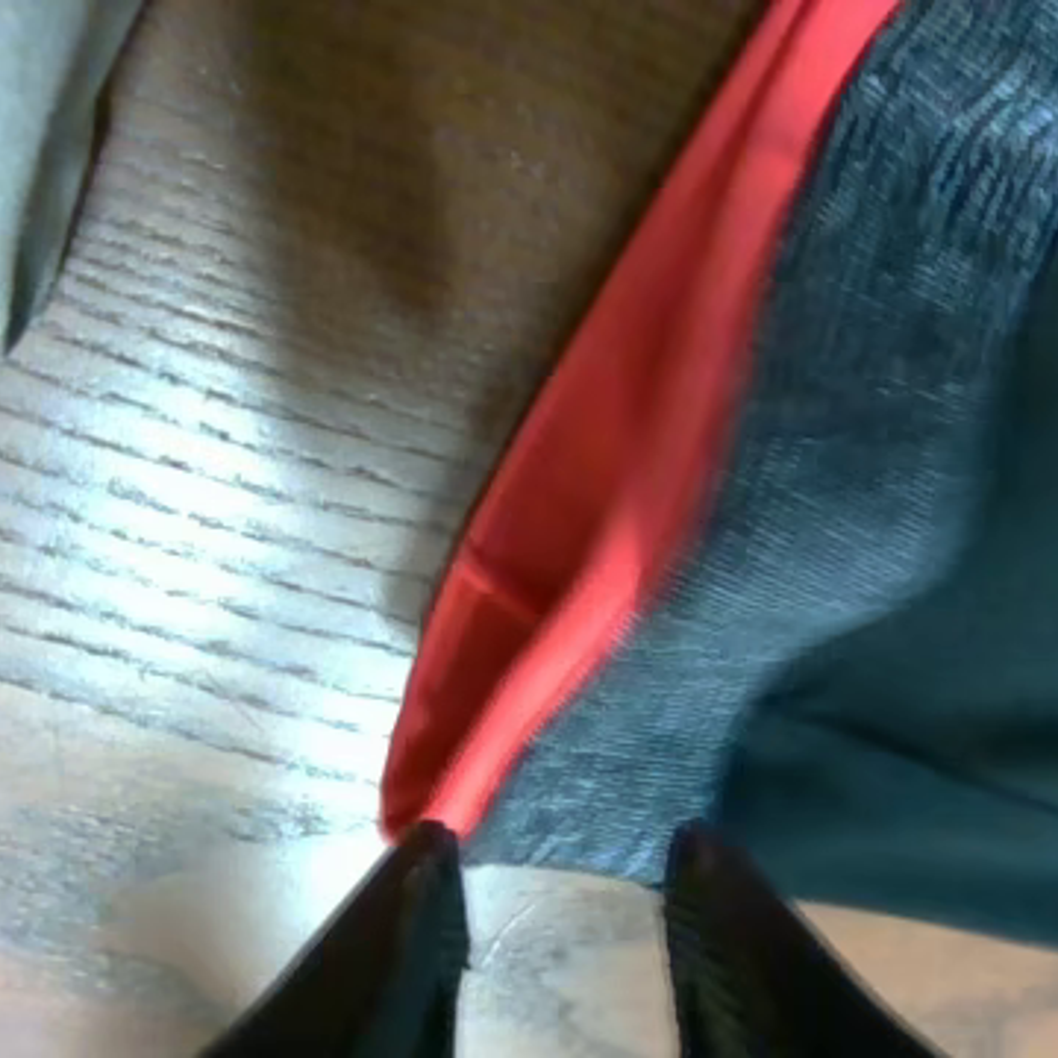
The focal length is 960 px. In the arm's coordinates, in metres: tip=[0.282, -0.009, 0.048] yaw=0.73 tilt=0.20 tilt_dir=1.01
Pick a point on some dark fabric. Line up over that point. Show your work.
Dark fabric: at (1000, 86)
Where the gripper would land: (494, 621)
Gap right in the picture ≈ 0.072 m
Gap up in the picture ≈ 0.074 m
Picture right, in the arm's axes = (cos(yaw), sin(yaw)) = (cos(0.73), sin(0.73)) = (0.745, 0.667)
Picture up, in the arm's axes = (-sin(yaw), cos(yaw)) = (-0.667, 0.745)
Move = gap right × picture right + gap up × picture up = 0.072 × (0.745, 0.667) + 0.074 × (-0.667, 0.745) = (0.004, 0.103) m
Target = tip + move = (0.282, -0.009) + (0.004, 0.103) = (0.286, 0.094) m
Distance to move = √(0.004² + 0.103²) = 0.103 m
Already lined up (within 0.02 m)? 0.103 ≥ 0.02, so no
